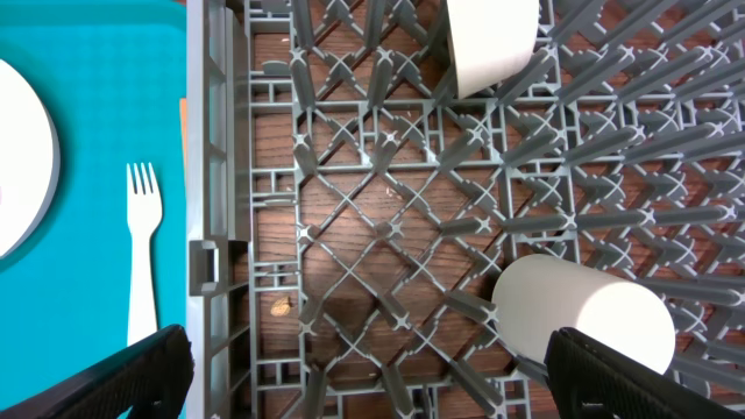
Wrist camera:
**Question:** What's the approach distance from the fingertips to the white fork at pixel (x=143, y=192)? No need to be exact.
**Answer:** 20 cm forward.

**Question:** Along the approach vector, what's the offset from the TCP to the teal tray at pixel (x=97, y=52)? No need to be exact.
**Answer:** About 25 cm.

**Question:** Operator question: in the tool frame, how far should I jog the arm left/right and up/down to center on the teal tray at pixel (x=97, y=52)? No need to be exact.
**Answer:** The in-plane displacement from the gripper axis to the teal tray at pixel (x=97, y=52) amounts to 22 cm to the left and 6 cm up.

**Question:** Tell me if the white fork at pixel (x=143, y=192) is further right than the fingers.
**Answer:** No

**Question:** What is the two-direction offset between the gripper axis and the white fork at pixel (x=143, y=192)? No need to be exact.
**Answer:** You'd move 18 cm to the left and 4 cm down.

